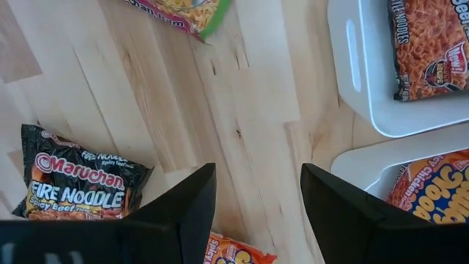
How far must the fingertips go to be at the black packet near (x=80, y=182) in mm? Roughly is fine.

approx. 243 millimetres

